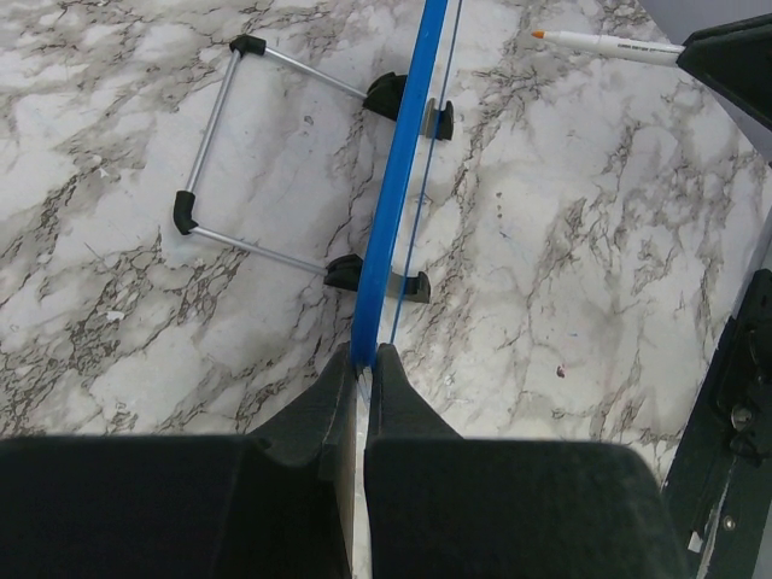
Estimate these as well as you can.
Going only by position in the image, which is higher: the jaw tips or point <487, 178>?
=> Point <487, 178> is higher in the image.
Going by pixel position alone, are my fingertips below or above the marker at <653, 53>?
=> The fingertips appear below the marker at <653, 53> in the shot.
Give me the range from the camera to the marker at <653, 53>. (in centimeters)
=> The camera is 24 centimetres from the marker at <653, 53>.
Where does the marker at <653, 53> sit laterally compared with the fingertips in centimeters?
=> It comes to 14 centimetres right.
